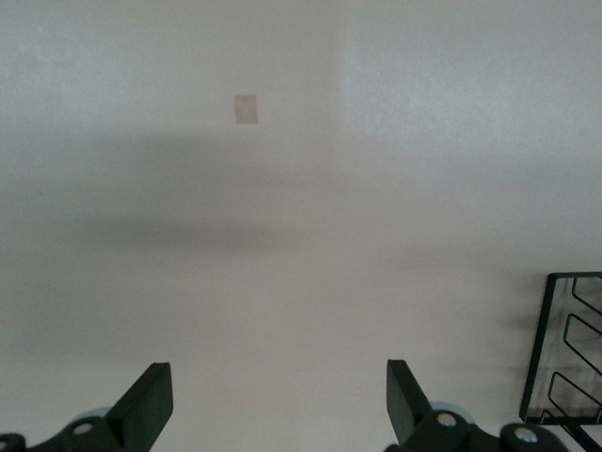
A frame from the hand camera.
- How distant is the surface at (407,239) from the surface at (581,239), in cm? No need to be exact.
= 21
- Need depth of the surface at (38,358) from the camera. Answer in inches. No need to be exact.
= 19
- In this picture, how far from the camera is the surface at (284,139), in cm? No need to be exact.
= 40
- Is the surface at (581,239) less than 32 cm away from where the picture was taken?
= No
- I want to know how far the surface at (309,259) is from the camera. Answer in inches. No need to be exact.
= 17
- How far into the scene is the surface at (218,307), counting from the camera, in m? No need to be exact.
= 0.46
